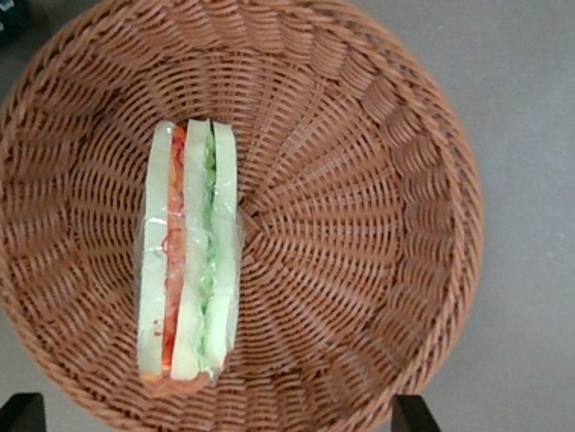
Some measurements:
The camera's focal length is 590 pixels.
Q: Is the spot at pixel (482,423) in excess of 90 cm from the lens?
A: no
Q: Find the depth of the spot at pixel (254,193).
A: 36.4 cm
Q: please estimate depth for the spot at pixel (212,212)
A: 31.9 cm
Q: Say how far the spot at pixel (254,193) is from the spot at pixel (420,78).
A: 12.0 cm
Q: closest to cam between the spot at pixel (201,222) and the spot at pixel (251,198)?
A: the spot at pixel (201,222)
